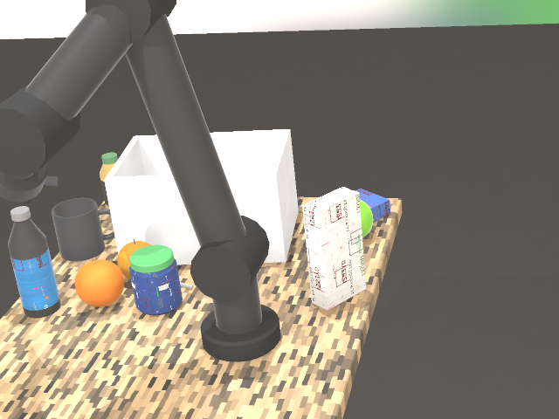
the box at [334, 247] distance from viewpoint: 5 feet
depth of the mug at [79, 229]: 6 feet
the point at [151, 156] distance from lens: 6 feet
